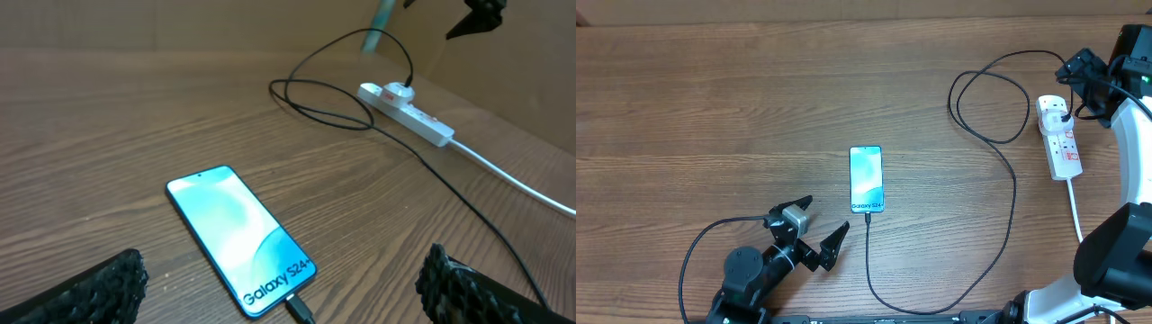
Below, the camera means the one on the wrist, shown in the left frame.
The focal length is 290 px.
Out of the phone at (241, 238) and the point at (261, 305), closest to the camera is the point at (261, 305).
The z-distance from the camera to the point at (551, 190) is 518 mm.
Relative to the camera, the point at (324, 15) is deeper than the point at (32, 69) by 381 mm.
From where the picture was taken, the point at (272, 109) is about 490 mm away.
